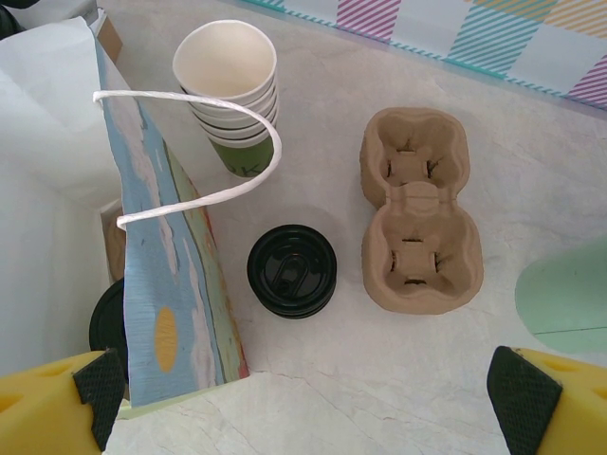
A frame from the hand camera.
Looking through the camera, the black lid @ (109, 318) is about 292 millimetres away.
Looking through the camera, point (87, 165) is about 320 millimetres away.
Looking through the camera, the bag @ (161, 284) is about 186 millimetres away.
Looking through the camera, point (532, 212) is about 455 millimetres away.
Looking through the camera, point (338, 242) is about 443 millimetres away.
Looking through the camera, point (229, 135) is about 356 millimetres away.
